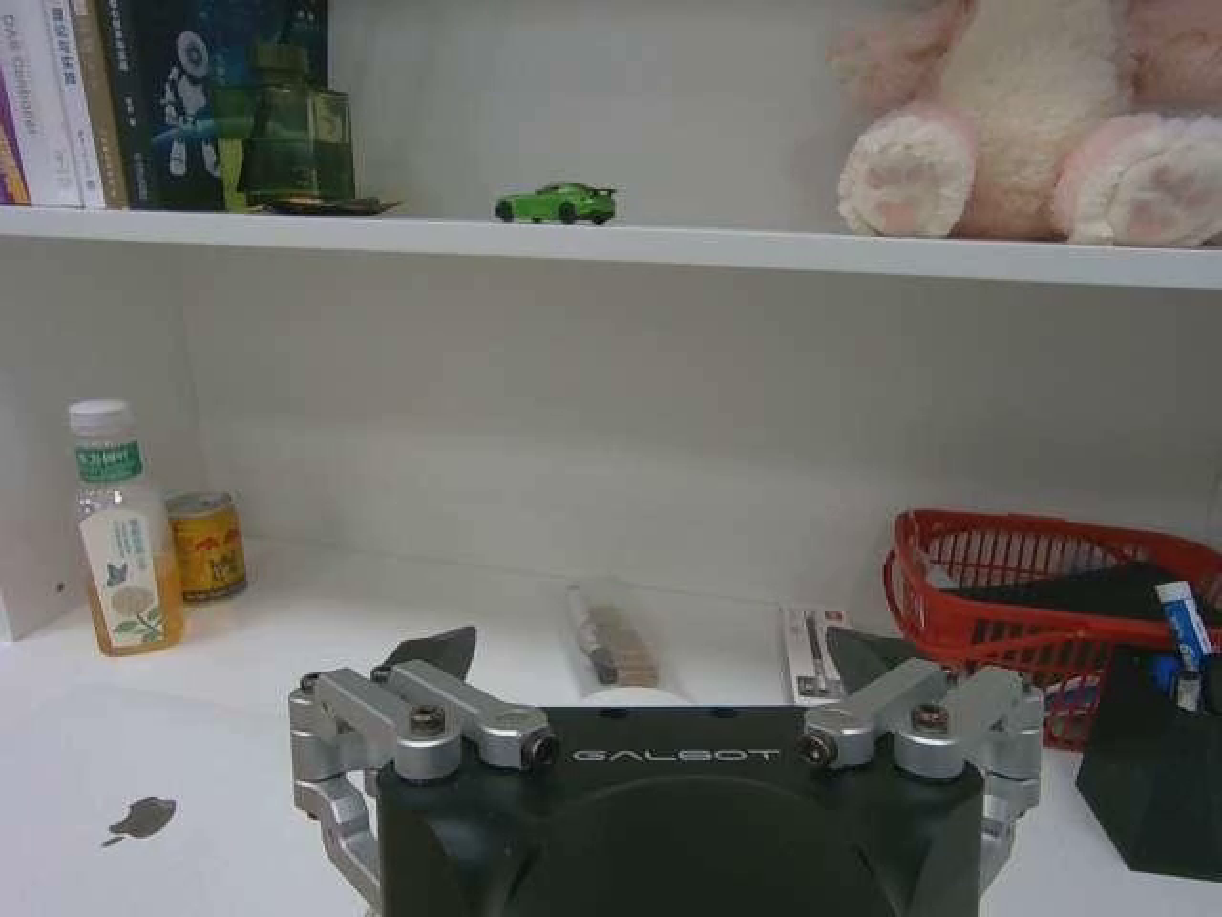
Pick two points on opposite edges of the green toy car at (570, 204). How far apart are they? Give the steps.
Actual size ≈ 7.9 cm
Edge pixels: (497, 204), (615, 204)
Apparent size = 615 - 497 = 118 px
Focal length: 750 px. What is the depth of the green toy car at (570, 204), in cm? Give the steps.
Distance from the camera = focal length · actual size / apparent size = 750 · 7.9 / 118 = 50.2 cm
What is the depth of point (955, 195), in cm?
40.7
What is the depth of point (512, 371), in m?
0.708
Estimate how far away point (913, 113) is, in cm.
40.9
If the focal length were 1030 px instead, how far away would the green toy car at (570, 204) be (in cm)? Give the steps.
Distance from the camera = focal length · actual size / apparent size = 1030 · 7.9 / 118 = 69.0 cm
